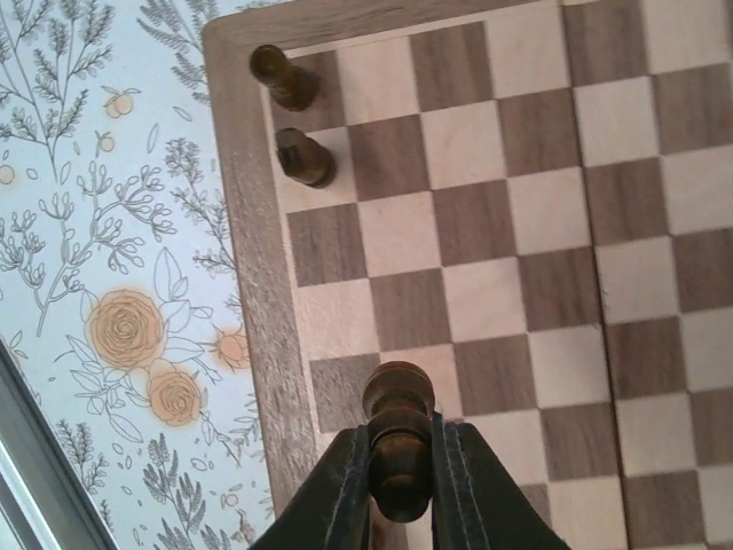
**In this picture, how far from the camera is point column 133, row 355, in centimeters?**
approximately 24.5 cm

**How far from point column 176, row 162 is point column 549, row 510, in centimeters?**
approximately 22.4 cm

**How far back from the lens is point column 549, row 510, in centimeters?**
approximately 19.2 cm

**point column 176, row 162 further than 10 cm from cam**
yes

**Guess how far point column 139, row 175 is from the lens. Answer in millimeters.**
approximately 240 mm

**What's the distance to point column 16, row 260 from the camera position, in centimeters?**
approximately 25.3 cm

